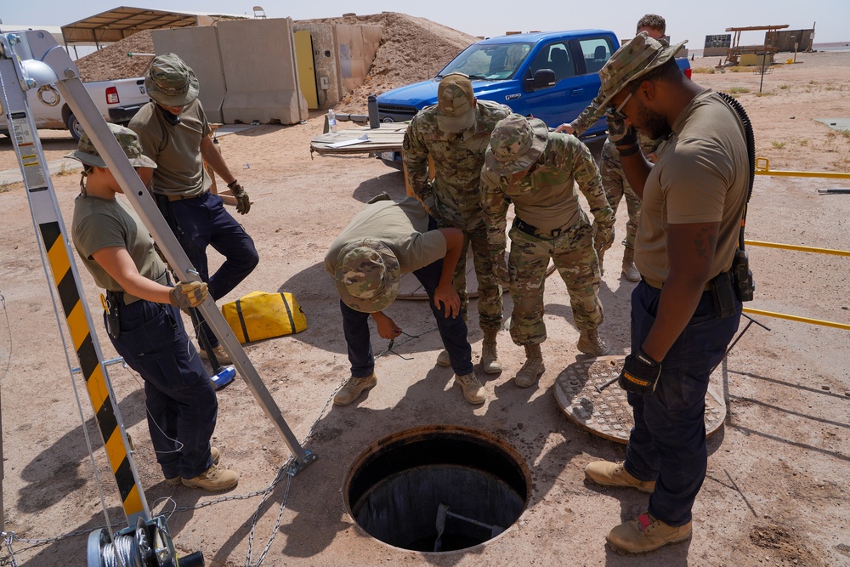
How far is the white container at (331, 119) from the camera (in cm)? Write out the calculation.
Opposite edges: (330, 108), (333, 132)
Actual span ≈ 31.5 cm
Span in the image = √((333 - 330)² + (132 - 108)²) = 24 px
Focal length ≈ 590 px
Depth = focal length · actual span / span in the image = 590 · 31.5 / 24 = 774.4 cm
